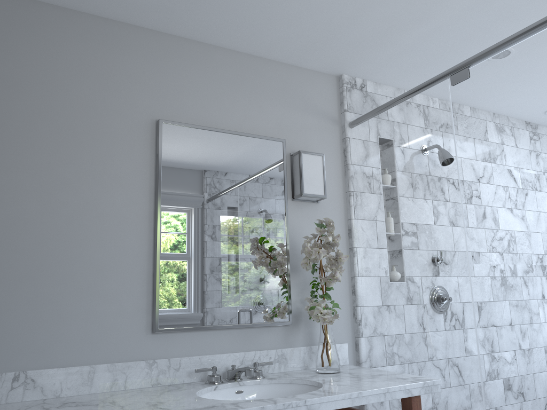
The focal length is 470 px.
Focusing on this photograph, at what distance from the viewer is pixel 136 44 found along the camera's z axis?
7.48 ft

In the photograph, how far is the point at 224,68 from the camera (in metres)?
2.50

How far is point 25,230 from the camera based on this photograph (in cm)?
189

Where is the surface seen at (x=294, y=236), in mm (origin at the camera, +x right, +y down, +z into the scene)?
(109, 166, 2512)

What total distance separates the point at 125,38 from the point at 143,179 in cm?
69

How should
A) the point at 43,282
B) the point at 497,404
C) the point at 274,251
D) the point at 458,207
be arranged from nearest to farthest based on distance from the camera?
the point at 43,282, the point at 274,251, the point at 497,404, the point at 458,207

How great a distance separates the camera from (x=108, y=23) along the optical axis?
2230mm

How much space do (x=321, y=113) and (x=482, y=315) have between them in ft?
10.3

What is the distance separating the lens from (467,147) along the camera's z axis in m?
5.99

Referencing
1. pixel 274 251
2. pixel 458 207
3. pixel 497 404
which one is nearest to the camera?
pixel 274 251

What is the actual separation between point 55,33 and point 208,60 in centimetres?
72

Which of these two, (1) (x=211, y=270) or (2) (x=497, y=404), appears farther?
(2) (x=497, y=404)

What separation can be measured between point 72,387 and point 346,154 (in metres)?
1.82

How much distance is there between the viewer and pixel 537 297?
4872mm

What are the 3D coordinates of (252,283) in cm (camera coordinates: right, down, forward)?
(-10, 38, 231)

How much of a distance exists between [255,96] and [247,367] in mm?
1391

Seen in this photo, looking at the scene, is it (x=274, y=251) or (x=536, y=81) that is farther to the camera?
(x=536, y=81)

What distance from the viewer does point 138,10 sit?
2.19 m

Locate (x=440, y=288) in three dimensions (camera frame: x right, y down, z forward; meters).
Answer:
(1.77, 0.88, 5.00)

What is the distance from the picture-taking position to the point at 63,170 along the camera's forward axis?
2.01 meters

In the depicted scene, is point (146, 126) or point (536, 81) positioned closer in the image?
point (146, 126)

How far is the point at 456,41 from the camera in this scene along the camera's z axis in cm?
253

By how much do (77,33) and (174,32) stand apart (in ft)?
1.52
